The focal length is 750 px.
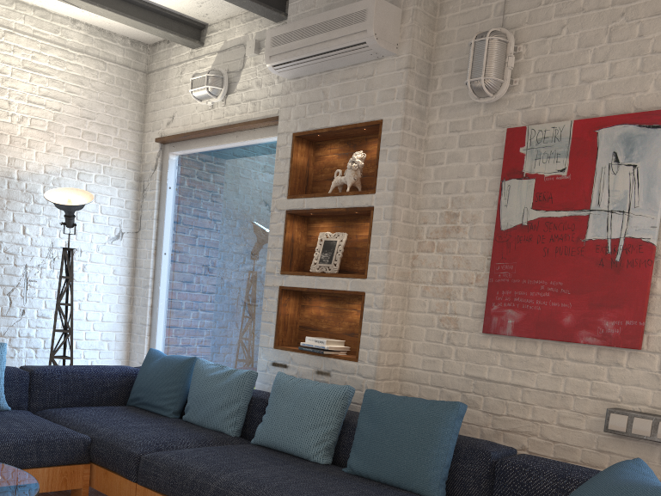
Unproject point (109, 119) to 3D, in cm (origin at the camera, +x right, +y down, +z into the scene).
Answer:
(-167, -95, 583)

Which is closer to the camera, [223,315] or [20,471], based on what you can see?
[20,471]

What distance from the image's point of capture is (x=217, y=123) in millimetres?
5356

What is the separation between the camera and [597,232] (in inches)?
130

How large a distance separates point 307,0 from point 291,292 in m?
1.64

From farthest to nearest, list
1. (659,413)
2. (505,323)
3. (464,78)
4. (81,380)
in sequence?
(81,380), (464,78), (505,323), (659,413)

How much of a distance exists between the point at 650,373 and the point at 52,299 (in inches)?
162

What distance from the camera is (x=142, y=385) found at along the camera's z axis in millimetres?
4580

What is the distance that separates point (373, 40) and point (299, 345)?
1735 millimetres

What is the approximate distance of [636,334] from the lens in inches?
122

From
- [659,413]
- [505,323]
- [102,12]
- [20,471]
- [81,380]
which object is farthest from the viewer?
[102,12]

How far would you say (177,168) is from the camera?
230 inches

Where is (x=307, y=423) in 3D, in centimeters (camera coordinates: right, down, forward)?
(-11, 84, 353)

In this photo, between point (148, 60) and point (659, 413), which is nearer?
point (659, 413)

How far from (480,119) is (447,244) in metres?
0.61

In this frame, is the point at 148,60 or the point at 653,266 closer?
the point at 653,266

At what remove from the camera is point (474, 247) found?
3.75 meters

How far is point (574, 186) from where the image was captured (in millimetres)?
3399

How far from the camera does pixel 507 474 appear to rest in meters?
2.94

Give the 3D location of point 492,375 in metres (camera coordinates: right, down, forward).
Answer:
(0.78, 0.60, 3.57)

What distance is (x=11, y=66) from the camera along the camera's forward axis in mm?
5313

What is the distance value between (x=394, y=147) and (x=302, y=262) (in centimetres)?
97

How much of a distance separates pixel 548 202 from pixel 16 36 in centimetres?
383
